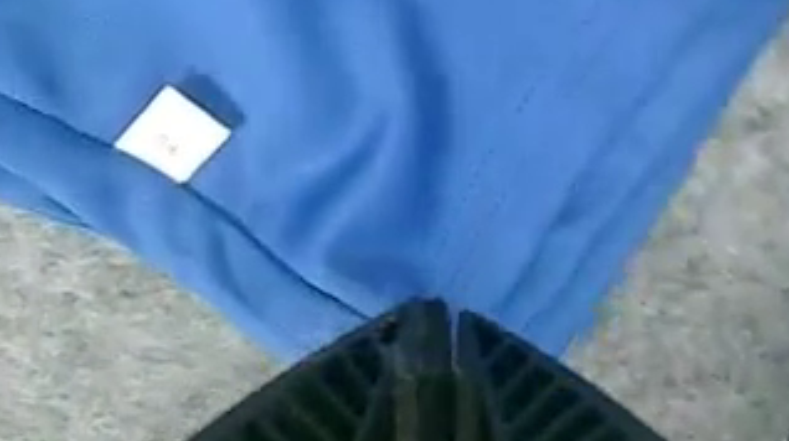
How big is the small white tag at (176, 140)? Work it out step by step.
Actual size ≈ 1.5 cm
Opposite edges: (139, 114), (205, 162)
Size in the image = √((205 - 139)² + (162 - 114)²) = 82 px
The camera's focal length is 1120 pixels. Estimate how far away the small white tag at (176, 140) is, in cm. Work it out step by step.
Depth = focal length × actual size / size in the image = 1120 × 1.5 / 82 = 20.5 cm
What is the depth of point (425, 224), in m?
0.221
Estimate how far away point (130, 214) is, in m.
0.214
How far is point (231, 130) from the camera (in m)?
0.212
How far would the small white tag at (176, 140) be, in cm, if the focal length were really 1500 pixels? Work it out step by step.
Depth = focal length × actual size / size in the image = 1500 × 1.5 / 82 = 27.4 cm
